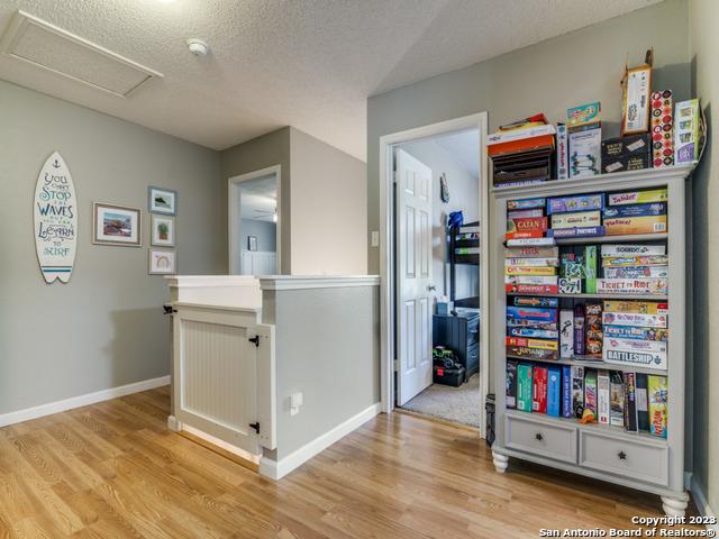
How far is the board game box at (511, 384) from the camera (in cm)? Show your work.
Edge pixels: (511, 360), (510, 408)
True size ≈ 25.6 cm
Apparent size = √((511 - 510)² + (408 - 360)²) = 48 px
Focal length ≈ 350 px
Distance from the camera = focal length · true size / apparent size = 350 · 25.6 / 48 = 186.7 cm
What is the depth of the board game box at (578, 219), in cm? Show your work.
Edge pixels: (550, 222), (601, 217)
True size ≈ 25.0 cm
Apparent size = √((601 - 550)² + (222 - 217)²) = 51 px
Distance from the camera = focal length · true size / apparent size = 350 · 25.0 / 51 = 171.6 cm
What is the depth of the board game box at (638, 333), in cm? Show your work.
Edge pixels: (602, 331), (667, 335)
True size ≈ 29.4 cm
Apparent size = √((667 - 602)² + (335 - 331)²) = 65 px
Distance from the camera = focal length · true size / apparent size = 350 · 29.4 / 65 = 158.3 cm
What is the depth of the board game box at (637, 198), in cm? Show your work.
Edge pixels: (608, 200), (667, 195)
True size ≈ 27.0 cm
Apparent size = √((667 - 608)² + (200 - 195)²) = 59 px
Distance from the camera = focal length · true size / apparent size = 350 · 27.0 / 59 = 160.2 cm
